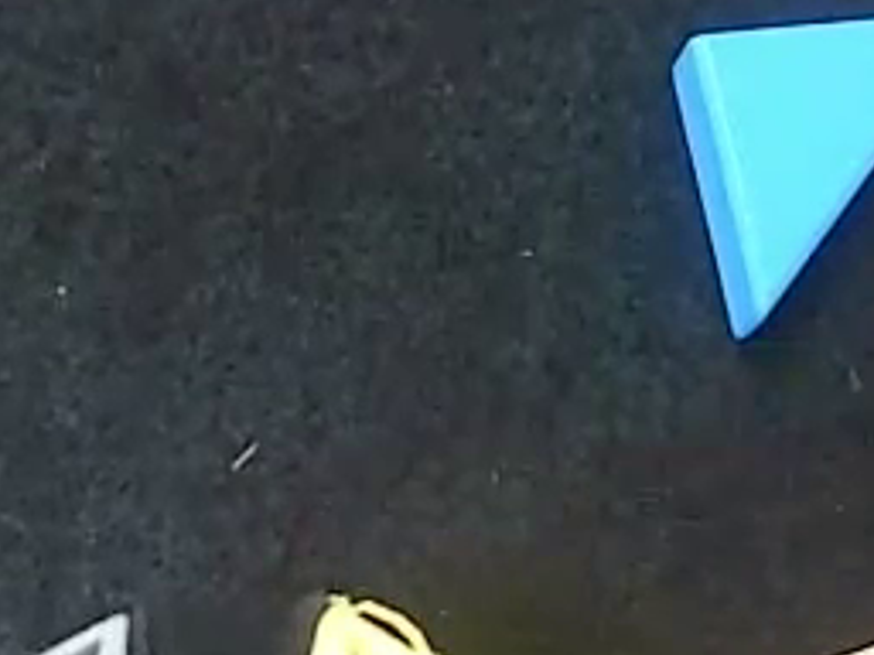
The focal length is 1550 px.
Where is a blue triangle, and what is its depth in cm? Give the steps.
Location: (810, 144)
Opposite edges: (679, 49), (865, 182)
Apparent span = sqrt((865 - 679)^2 + (182 - 49)^2) = 229 px
True span ≈ 2.5 cm
Distance = focal length * true span / apparent span = 1550 * 2.5 / 229 = 16.9 cm
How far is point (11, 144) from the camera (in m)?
0.174
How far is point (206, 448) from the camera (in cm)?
16.4
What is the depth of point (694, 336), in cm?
16.9
